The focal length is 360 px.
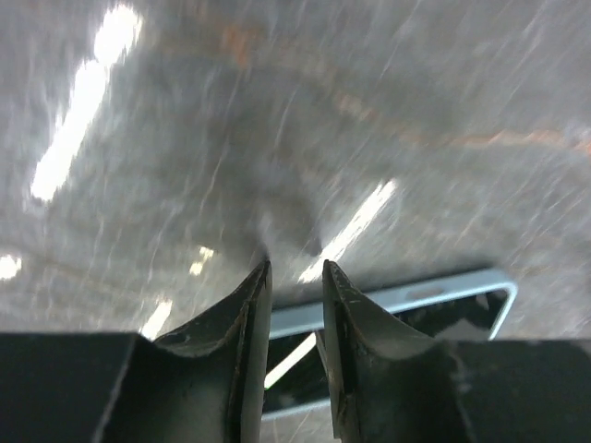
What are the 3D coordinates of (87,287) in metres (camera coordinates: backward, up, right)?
(-0.132, -0.024, -0.079)

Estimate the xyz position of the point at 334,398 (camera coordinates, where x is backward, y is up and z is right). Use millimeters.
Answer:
(-101, -49, 9)

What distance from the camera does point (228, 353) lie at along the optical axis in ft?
0.22

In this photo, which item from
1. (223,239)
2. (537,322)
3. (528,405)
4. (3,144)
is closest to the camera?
(528,405)

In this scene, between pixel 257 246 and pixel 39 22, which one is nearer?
pixel 39 22

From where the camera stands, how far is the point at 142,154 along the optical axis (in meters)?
0.11

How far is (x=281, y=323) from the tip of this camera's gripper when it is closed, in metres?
0.03

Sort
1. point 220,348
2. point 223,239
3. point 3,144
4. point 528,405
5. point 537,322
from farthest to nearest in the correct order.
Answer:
point 537,322 > point 223,239 > point 3,144 > point 220,348 > point 528,405

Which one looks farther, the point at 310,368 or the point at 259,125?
the point at 310,368

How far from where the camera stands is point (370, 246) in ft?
0.52

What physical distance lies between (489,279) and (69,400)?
0.19 m

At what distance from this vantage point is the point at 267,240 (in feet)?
0.46

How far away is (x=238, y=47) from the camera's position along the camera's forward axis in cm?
10.0

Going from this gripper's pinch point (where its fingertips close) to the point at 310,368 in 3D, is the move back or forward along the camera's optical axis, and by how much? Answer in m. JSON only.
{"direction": "forward", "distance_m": 0.031}

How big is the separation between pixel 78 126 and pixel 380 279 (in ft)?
0.44

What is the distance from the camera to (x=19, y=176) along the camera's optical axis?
104 mm

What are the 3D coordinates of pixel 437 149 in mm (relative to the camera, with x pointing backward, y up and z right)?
(-137, 28, 52)

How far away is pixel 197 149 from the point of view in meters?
0.11

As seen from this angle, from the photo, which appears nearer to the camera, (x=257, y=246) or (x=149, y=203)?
(x=149, y=203)

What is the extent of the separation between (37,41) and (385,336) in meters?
0.11

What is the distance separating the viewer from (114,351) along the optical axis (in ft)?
0.11

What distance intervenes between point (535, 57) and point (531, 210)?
7.6cm

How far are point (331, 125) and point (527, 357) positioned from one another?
0.325 ft

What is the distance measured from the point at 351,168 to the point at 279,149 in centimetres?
2.8

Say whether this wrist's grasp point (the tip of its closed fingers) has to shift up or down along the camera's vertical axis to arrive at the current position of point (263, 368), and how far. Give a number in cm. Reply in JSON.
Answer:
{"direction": "down", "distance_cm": 2.9}

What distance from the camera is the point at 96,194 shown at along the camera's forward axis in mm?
113

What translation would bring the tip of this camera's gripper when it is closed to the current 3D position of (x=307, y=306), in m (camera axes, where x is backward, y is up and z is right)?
(-0.016, -0.020, 0.004)
